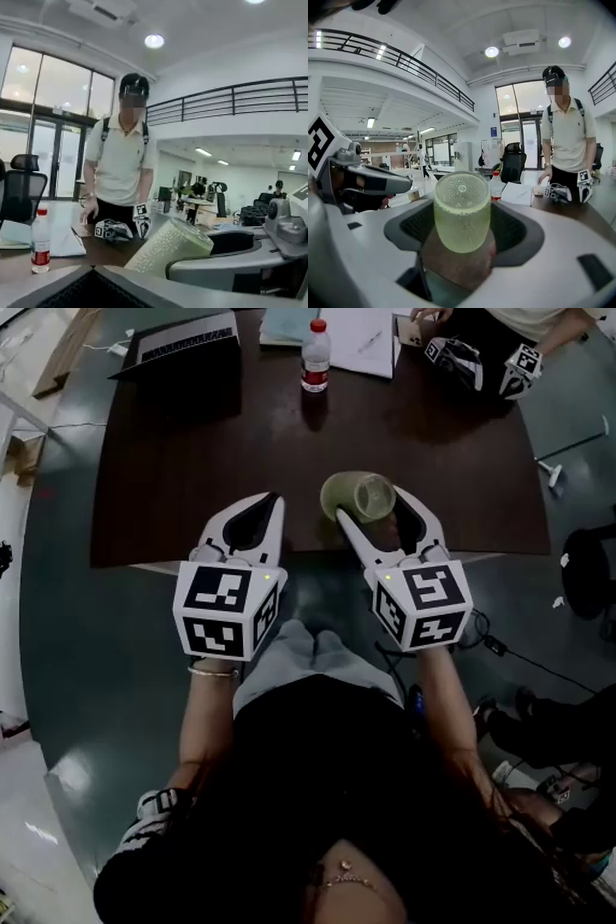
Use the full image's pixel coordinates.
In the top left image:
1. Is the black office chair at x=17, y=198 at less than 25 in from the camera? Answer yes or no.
No.
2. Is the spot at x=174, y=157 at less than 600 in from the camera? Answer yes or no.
Yes.
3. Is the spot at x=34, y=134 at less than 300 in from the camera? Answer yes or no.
Yes.
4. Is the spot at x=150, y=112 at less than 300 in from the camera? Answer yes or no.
Yes.
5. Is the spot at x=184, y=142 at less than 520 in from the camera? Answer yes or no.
Yes.
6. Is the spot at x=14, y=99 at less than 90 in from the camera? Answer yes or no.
No.
